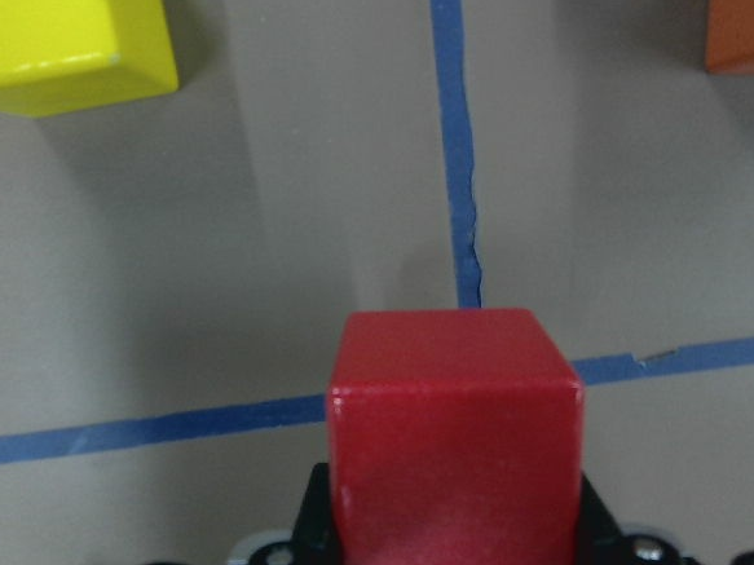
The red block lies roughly five centimetres from the fingertips.
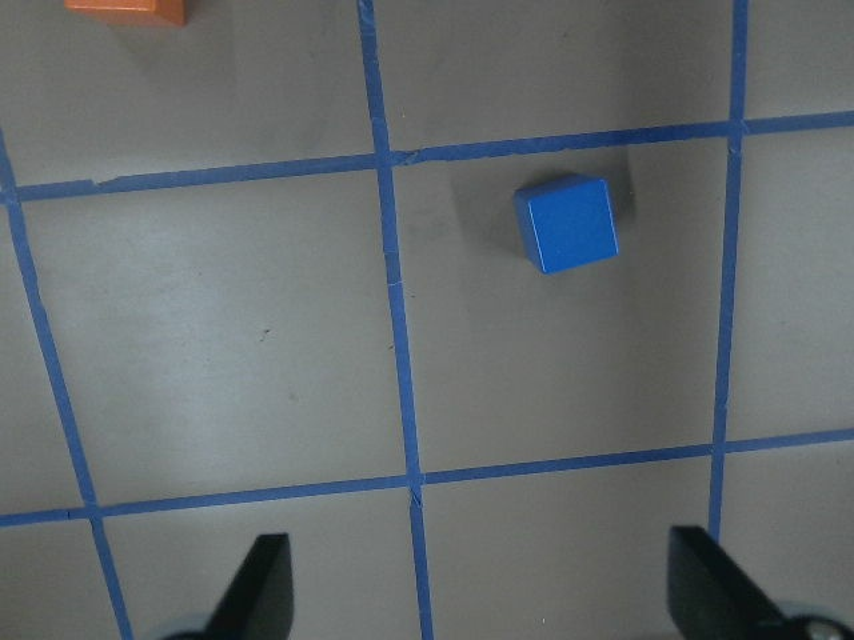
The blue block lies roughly twenty-six centimetres from the fingertips.
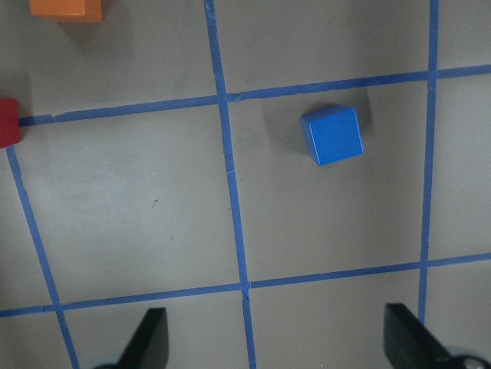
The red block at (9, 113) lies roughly thirty-seven centimetres from the fingertips.
